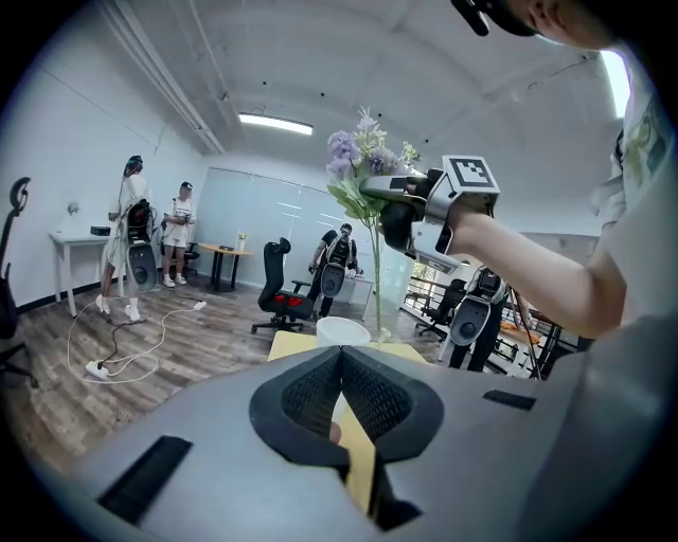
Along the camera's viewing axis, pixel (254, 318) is 2.170 meters out.
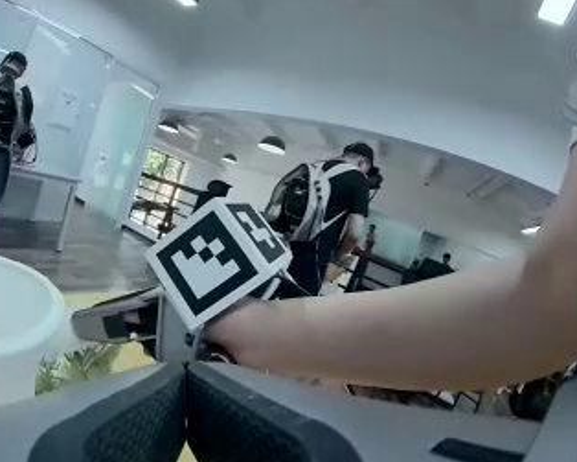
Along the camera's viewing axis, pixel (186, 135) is 5.186 meters out.
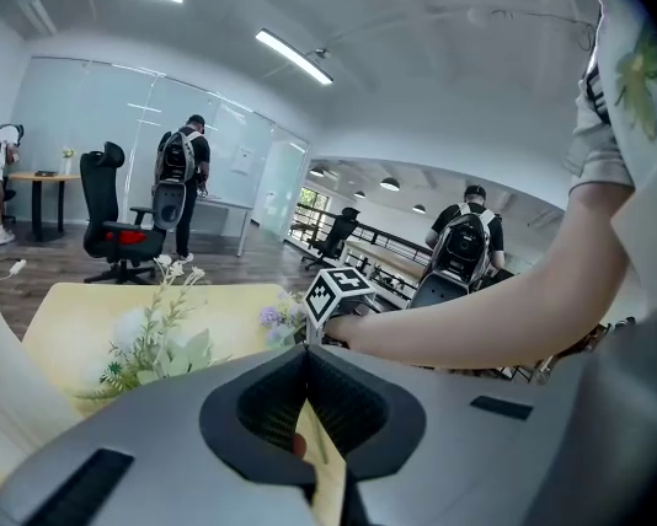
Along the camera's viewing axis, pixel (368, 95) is 3.114 meters out.
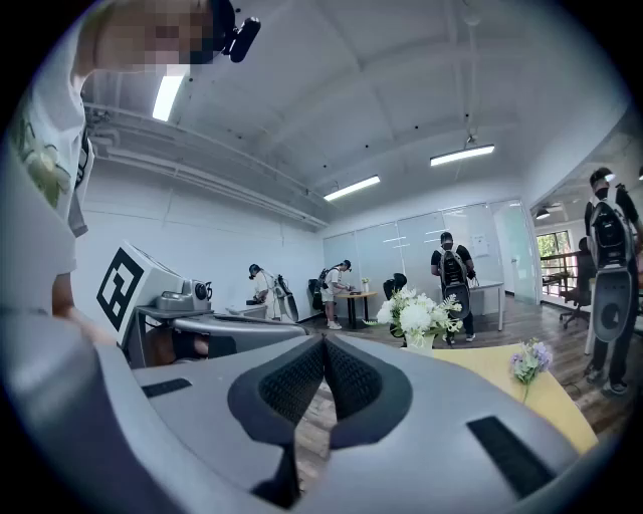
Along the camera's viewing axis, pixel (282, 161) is 3.304 meters out.
